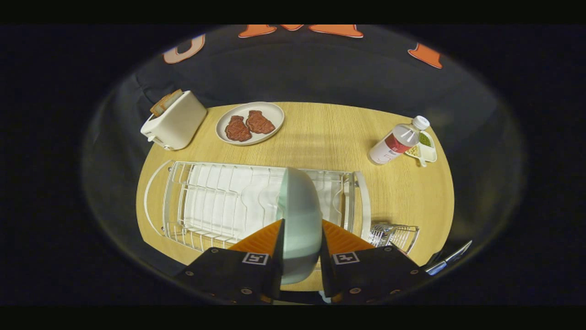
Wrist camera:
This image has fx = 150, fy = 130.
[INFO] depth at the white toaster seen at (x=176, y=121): 27.7 cm
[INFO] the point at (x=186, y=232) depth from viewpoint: 28.0 cm
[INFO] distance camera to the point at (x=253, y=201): 30.3 cm
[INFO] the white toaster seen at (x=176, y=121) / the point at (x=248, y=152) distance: 23.3 cm
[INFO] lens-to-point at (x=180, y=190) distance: 31.4 cm
